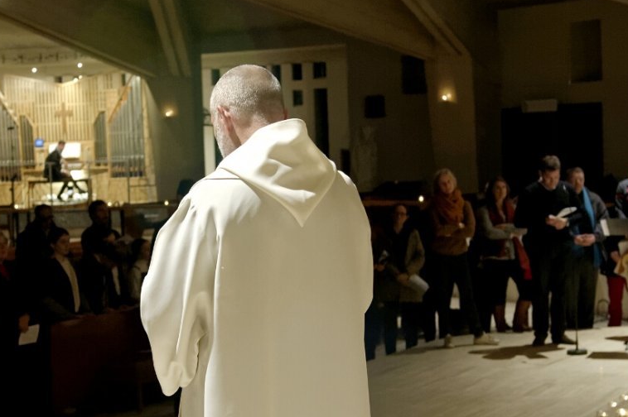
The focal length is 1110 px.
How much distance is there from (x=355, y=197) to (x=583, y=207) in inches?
262

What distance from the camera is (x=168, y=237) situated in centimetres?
260

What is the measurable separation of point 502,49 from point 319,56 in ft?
10.2

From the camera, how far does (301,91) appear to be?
62.0ft

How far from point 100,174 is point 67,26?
12.7 ft

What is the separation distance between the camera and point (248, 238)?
259 centimetres

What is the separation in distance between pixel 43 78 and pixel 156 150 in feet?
13.8

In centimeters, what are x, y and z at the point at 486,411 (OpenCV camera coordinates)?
(108, 128, 695)

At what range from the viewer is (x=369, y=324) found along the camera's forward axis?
935 cm

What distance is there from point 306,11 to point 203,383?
42.2ft

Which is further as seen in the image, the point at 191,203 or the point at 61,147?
the point at 61,147

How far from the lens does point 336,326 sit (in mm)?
2753

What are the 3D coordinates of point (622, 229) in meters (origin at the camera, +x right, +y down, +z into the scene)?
(2.38, 0.16, 8.60)

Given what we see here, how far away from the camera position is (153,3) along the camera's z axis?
16.1 m

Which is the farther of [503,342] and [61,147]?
[61,147]

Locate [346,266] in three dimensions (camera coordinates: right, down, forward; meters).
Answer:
(0.08, 0.15, 2.80)

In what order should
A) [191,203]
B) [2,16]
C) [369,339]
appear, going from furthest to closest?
1. [2,16]
2. [369,339]
3. [191,203]

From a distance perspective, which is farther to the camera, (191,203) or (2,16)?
(2,16)

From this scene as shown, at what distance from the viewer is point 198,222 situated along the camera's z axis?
258 centimetres

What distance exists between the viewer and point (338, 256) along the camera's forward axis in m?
2.77

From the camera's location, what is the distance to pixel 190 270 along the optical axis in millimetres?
2575

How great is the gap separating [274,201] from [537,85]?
15060 mm

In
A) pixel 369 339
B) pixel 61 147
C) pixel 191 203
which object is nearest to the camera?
pixel 191 203
